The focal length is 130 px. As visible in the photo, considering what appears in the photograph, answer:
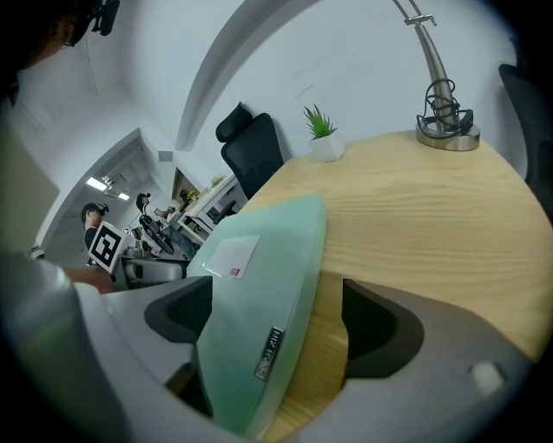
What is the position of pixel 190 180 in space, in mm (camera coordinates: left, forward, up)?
(1326, 1762, 630)

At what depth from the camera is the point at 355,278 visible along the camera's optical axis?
105 millimetres

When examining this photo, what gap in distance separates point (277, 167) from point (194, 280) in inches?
32.76

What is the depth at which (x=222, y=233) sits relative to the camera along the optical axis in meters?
0.231

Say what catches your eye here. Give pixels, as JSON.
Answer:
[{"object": "small tag", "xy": [269, 353]}]

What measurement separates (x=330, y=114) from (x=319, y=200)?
26.98 inches

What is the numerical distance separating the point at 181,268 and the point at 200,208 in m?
0.913

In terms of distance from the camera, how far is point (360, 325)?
0.054 metres

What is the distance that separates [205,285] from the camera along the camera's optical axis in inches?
2.85

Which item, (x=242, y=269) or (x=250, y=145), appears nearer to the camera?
(x=242, y=269)

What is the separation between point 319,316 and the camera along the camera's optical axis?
0.324 feet

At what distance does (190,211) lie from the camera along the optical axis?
1.112m

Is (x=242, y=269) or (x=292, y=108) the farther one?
(x=292, y=108)

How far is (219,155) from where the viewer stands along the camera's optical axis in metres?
1.245

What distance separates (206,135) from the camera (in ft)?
3.593

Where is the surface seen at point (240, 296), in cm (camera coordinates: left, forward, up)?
(3.2, 10.9, -6.8)

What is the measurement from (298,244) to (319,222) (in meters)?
0.037

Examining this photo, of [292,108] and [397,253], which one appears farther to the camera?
[292,108]
